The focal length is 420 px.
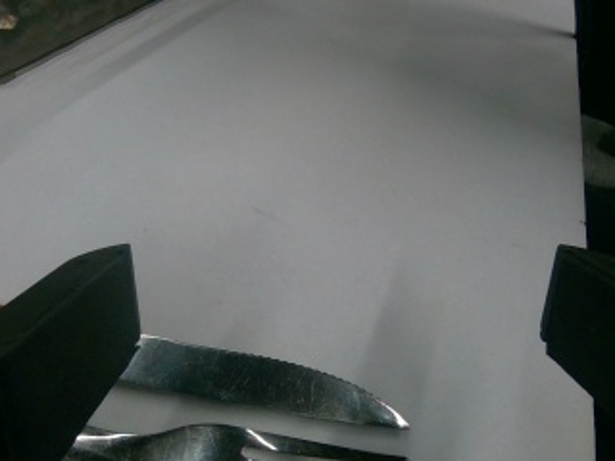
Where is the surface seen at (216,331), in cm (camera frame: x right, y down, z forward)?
(-2.9, 3.2, 13.2)

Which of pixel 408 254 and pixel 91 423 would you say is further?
pixel 408 254

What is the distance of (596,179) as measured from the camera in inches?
51.51

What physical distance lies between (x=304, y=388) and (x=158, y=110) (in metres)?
0.139

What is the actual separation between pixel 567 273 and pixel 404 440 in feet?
0.239

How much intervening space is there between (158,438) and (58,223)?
0.273 feet

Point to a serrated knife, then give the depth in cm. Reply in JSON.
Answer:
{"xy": [260, 379], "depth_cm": 12.3}

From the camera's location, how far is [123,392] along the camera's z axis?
115mm

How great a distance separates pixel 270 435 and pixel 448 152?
159mm

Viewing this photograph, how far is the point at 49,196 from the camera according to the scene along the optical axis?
0.150m

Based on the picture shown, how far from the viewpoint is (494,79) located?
27.0cm

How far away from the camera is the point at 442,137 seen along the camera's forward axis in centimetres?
22.0

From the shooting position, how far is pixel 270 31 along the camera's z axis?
25.3 cm

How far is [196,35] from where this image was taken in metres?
0.235

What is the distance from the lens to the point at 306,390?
0.405ft

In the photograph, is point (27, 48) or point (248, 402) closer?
point (248, 402)

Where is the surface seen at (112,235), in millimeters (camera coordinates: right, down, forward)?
(-69, 2, 146)

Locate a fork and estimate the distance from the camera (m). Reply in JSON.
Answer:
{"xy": [212, 442], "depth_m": 0.110}

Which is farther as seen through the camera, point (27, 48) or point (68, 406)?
point (27, 48)
